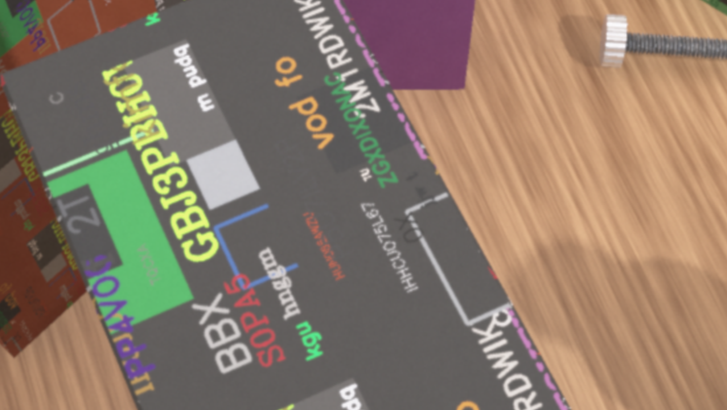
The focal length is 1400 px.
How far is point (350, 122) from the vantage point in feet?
0.811

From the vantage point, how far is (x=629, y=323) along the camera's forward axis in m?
0.480

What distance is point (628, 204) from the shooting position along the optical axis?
500mm

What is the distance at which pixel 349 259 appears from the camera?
23.6 centimetres

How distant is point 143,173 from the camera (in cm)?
24.3
